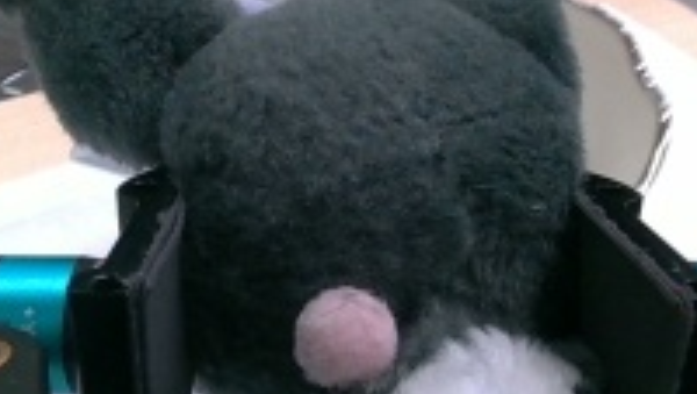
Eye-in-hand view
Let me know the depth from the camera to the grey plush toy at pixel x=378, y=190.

approximately 3.1 in

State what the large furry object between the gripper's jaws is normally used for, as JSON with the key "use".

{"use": "playing with or cuddling"}

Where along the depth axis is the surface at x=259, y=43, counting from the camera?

approximately 3.4 in

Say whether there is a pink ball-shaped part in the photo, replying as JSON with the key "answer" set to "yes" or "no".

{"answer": "yes"}

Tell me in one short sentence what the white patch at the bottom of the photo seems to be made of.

It seems to be made of soft, fluffy synthetic fur.

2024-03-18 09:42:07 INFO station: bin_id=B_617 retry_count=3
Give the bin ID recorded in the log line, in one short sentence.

The bin ID is B_617.

